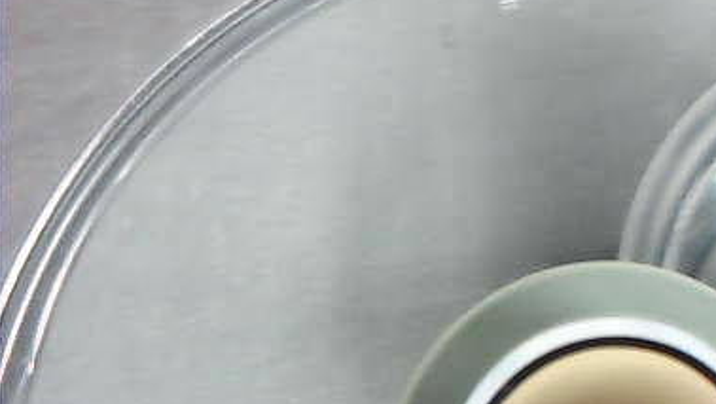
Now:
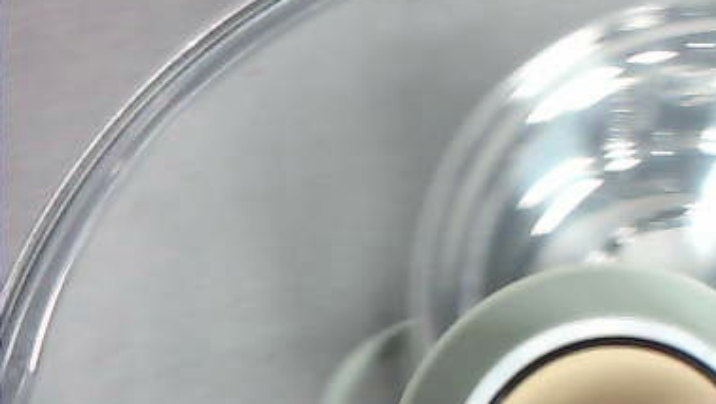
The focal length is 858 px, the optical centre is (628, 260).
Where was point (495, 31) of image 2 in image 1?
[684, 27]
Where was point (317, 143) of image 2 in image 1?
[503, 120]
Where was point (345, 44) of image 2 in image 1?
[539, 28]
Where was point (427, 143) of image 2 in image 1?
[607, 131]
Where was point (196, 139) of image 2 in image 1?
[392, 105]
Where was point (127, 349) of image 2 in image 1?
[312, 296]
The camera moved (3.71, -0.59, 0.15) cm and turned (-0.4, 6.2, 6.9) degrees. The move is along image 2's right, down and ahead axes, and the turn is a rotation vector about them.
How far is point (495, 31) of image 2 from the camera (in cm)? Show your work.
In image 1: (684, 27)
Lens distortion: small
Corrected for the turn = (684, 27) rotated by (0.4, -6.2, -6.9) degrees = (562, 21)
Parallax in x = 562 - 495 = 67 px
Pixels from centre = 562 - 628 = -66 px
Depth = (focal length · move right - pixels from centre · move ahead) / parallax = (858 · 3.71 - (-66) · 0.15) / 67 = (3183.18 - (-9.9)) / 67 = 3193.08 / 67 = 47.7 cm
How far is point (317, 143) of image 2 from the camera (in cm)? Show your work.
In image 1: (503, 120)
Lens distortion: small
Corrected for the turn = (503, 120) rotated by (0.4, -6.2, -6.9) degrees = (389, 133)
Parallax in x = 389 - 317 = 72 px
Pixels from centre = 389 - 628 = -239 px
Depth = (focal length · move right - pixels from centre · move ahead) / parallax = (858 · 3.71 - (-239) · 0.15) / 72 = (3183.18 - (-35.85)) / 72 = 3219.03 / 72 = 44.7 cm
